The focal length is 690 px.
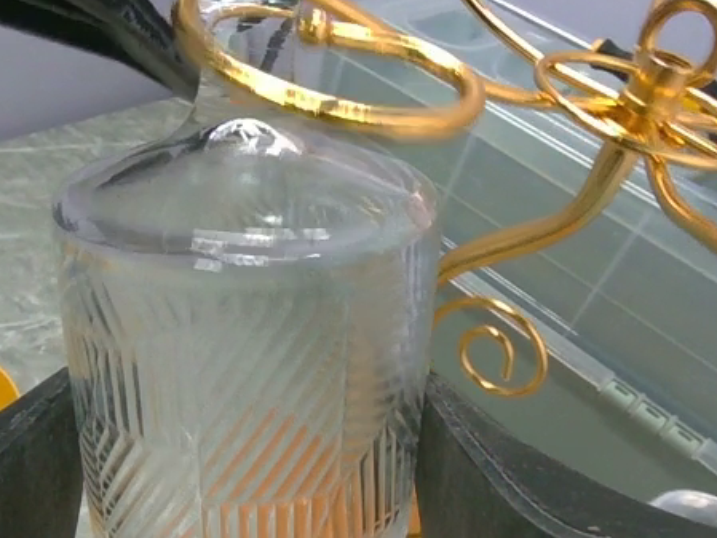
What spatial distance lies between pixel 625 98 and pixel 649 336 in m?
0.266

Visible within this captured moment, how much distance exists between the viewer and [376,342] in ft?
0.346

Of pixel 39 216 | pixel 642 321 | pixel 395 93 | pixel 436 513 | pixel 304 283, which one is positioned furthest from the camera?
pixel 39 216

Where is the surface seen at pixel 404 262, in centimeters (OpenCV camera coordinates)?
(0.6, -0.1, 10.3)

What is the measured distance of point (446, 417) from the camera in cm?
11.6

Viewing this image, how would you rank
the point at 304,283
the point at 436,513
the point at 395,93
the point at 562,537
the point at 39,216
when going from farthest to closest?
the point at 39,216
the point at 395,93
the point at 436,513
the point at 304,283
the point at 562,537

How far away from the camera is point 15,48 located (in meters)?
0.612

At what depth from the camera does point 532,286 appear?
1.468 feet

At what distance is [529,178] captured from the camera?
43.0 cm

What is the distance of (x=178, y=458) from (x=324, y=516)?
0.027 meters

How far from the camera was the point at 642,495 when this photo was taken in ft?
1.461

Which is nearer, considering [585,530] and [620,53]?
[585,530]

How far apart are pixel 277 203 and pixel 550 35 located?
1.608 ft

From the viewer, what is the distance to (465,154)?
0.448 metres

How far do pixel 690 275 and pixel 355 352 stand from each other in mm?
338

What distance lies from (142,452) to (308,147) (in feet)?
0.178

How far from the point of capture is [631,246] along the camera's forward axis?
403mm

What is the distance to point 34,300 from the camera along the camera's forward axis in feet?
1.617

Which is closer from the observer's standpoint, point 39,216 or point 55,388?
point 55,388

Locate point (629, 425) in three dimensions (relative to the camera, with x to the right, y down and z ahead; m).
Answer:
(0.157, 0.092, 0.419)

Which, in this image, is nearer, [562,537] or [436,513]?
[562,537]

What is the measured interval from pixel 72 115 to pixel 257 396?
0.686 meters

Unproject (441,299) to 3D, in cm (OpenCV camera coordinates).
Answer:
(5.5, 2.1, 48.2)
